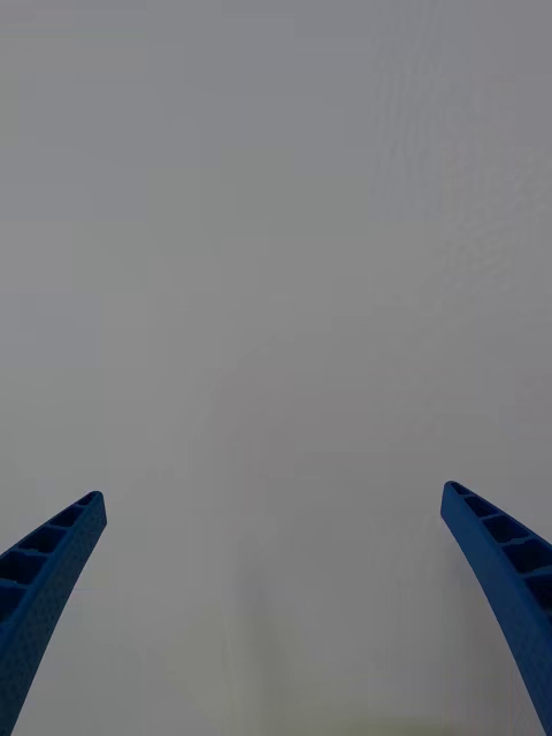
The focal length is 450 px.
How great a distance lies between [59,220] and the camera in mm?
285

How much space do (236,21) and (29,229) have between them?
17.8cm

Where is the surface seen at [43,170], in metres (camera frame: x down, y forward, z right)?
(-0.127, 0.287, -0.148)

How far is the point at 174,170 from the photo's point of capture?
261mm

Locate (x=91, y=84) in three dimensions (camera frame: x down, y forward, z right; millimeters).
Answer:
(-176, 276, -113)

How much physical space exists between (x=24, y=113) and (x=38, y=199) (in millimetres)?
58

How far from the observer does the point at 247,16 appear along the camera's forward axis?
24.9 centimetres

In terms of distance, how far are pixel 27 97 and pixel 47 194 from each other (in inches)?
2.65

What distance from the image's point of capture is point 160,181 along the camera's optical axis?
0.264 metres

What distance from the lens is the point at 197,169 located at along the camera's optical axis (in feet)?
0.842

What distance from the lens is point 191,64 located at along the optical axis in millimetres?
259

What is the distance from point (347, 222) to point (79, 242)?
0.167 m

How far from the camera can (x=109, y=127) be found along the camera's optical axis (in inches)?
10.69

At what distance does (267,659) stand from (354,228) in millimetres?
226

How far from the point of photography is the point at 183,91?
259 mm

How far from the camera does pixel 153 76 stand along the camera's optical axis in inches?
10.44

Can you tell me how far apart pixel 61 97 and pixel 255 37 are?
0.425 feet

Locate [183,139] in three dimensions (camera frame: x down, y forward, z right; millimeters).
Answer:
(-132, 259, -52)
